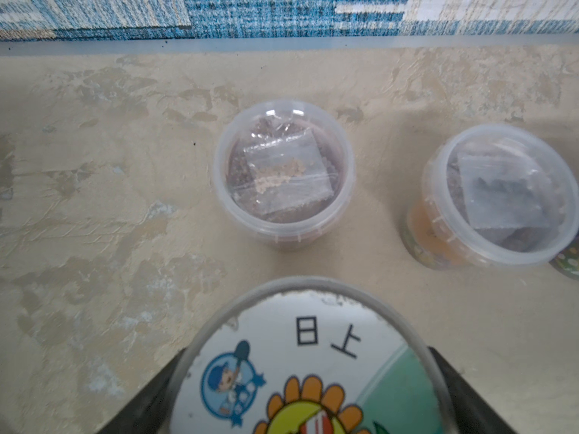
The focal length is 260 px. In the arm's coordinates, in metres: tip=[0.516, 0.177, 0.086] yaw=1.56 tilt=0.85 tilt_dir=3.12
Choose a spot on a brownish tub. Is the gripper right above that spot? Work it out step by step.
Brownish tub: at (283, 172)
Going straight down, the gripper lands at: (306, 370)
Error right in the image ≈ -0.012 m
Error up in the image ≈ 0.080 m
Image right, in the arm's axes = (cos(yaw), sin(yaw)) = (cos(1.56), sin(1.56)) = (0.011, 1.000)
Image up, in the arm's axes = (-sin(yaw), cos(yaw)) = (-1.000, 0.011)
Move = error right × image right + error up × image up = -0.012 × (0.011, 1.000) + 0.080 × (-1.000, 0.011) = (-0.080, -0.011) m
Goal = tip + move = (0.516, 0.177) + (-0.080, -0.011) = (0.436, 0.166) m
Distance to move = √((-0.080)² + (-0.011)²) = 0.081 m
Lined up (within 0.02 m)? 0.081 ≥ 0.02, so no
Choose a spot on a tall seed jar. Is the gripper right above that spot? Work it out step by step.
Tall seed jar: at (300, 413)
Going straight down, the gripper lands at: (306, 370)
Error right in the image ≈ -0.002 m
Error up in the image ≈ -0.007 m
Image right, in the arm's axes = (cos(yaw), sin(yaw)) = (cos(1.56), sin(1.56)) = (0.011, 1.000)
Image up, in the arm's axes = (-sin(yaw), cos(yaw)) = (-1.000, 0.011)
Move = error right × image right + error up × image up = -0.002 × (0.011, 1.000) + (-0.007) × (-1.000, 0.011) = (0.007, -0.002) m
Goal = tip + move = (0.516, 0.177) + (0.007, -0.002) = (0.523, 0.175) m
Distance to move = √(0.007² + (-0.002)²) = 0.007 m
Lined up (within 0.02 m)? 0.007 < 0.02, so yes
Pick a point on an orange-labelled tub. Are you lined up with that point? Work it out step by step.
Orange-labelled tub: at (497, 197)
Going straight down, the gripper lands at: (306, 370)
Error right in the image ≈ 0.094 m
Error up in the image ≈ 0.071 m
Image right, in the arm's axes = (cos(yaw), sin(yaw)) = (cos(1.56), sin(1.56)) = (0.011, 1.000)
Image up, in the arm's axes = (-sin(yaw), cos(yaw)) = (-1.000, 0.011)
Move = error right × image right + error up × image up = 0.094 × (0.011, 1.000) + 0.071 × (-1.000, 0.011) = (-0.070, 0.095) m
Goal = tip + move = (0.516, 0.177) + (-0.070, 0.095) = (0.446, 0.272) m
Distance to move = √((-0.070)² + 0.095²) = 0.118 m
Lined up (within 0.02 m)? 0.118 ≥ 0.02, so no
